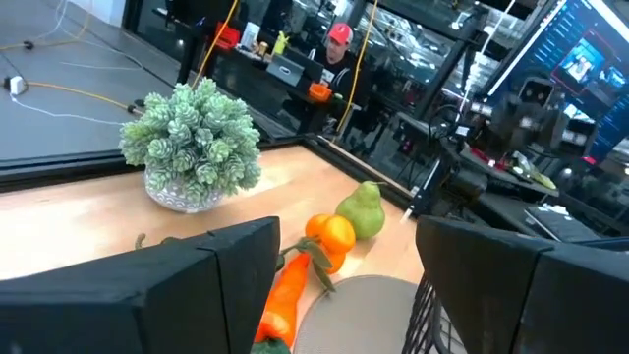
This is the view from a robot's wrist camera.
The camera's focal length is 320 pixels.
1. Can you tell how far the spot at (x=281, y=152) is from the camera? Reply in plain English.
Looking through the camera, the spot at (x=281, y=152) is about 0.728 m away.
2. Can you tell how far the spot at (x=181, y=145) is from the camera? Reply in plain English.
Looking through the camera, the spot at (x=181, y=145) is about 0.316 m away.
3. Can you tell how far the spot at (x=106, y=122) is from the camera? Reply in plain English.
Looking through the camera, the spot at (x=106, y=122) is about 2.403 m away.
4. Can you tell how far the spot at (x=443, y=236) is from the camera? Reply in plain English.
Looking through the camera, the spot at (x=443, y=236) is about 0.091 m away.
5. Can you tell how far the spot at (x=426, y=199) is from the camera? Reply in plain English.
Looking through the camera, the spot at (x=426, y=199) is about 0.730 m away.
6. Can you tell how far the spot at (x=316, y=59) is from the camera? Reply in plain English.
Looking through the camera, the spot at (x=316, y=59) is about 2.610 m away.
